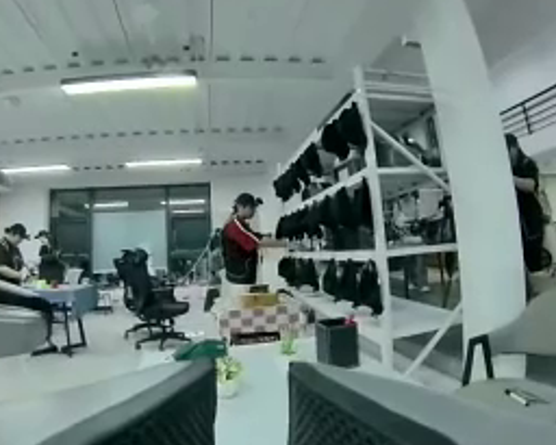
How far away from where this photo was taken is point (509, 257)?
142.9cm

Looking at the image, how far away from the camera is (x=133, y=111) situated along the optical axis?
3646 mm

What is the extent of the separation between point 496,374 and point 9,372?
3.668 meters

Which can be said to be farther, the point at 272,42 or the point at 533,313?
the point at 272,42

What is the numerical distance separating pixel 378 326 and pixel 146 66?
2744mm

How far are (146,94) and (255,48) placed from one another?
1.388 m

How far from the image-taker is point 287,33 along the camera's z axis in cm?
252.0

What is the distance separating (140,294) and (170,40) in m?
2.681

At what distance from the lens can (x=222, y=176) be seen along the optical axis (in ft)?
16.228

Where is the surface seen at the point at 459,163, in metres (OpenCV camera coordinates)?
(0.931, -0.290, 1.558)

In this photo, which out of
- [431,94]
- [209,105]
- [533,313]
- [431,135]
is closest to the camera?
[533,313]

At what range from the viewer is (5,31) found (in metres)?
1.834

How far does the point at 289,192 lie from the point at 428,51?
1.664 m

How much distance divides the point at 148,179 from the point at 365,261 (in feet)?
12.935

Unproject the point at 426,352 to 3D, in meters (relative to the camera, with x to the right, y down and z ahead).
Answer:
(0.769, 0.672, 1.572)

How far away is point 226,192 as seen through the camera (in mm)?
4961

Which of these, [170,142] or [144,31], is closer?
[144,31]

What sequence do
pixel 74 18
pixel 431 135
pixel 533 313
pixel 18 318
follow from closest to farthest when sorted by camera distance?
pixel 18 318
pixel 533 313
pixel 74 18
pixel 431 135

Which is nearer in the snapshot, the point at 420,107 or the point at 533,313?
the point at 533,313

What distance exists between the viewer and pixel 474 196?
4.917ft

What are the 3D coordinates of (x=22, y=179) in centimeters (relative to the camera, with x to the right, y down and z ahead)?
(-402.3, -65.0, 427.1)

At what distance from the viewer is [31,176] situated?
14.148 feet

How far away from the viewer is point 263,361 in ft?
2.836
